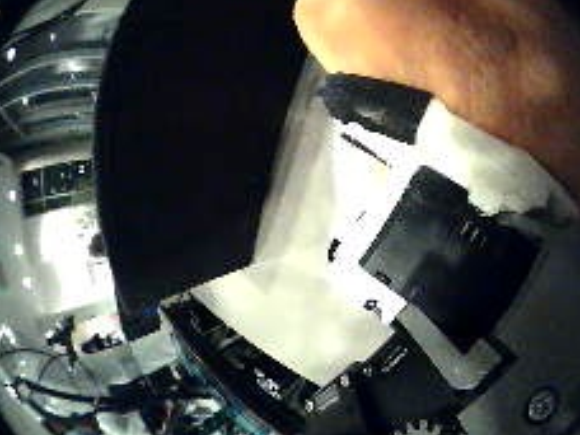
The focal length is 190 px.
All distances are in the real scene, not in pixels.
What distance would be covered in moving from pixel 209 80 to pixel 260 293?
0.214m

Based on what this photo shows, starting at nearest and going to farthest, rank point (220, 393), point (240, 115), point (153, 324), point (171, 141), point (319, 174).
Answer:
point (171, 141) < point (240, 115) < point (319, 174) < point (220, 393) < point (153, 324)

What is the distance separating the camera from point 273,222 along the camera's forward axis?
0.188 metres

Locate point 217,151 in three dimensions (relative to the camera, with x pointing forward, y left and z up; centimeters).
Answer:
(12.5, 5.0, 4.6)

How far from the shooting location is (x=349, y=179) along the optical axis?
13.2 cm

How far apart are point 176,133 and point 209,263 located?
0.374 ft

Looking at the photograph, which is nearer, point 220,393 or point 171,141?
point 171,141

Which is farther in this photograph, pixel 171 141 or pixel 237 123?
pixel 237 123

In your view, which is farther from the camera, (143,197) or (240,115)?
(240,115)

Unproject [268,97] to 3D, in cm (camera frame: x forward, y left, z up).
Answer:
(13.3, 1.7, 9.1)

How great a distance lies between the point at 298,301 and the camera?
0.590 ft

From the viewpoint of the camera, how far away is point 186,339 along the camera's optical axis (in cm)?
36.0

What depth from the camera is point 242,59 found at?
10.1cm

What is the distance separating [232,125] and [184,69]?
50 mm

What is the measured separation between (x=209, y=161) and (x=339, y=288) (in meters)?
0.138

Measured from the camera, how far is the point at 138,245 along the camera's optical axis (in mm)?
105

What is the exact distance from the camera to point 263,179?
17.3 centimetres

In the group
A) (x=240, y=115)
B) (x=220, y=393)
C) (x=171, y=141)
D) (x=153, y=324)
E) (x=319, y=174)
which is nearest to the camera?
(x=171, y=141)

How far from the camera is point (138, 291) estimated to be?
0.379ft

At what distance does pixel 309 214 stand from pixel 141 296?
0.497 feet

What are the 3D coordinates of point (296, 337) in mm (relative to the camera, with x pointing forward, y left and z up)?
(191, -6, -134)

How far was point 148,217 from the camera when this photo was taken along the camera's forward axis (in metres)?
0.105

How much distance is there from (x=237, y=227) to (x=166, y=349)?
481 millimetres
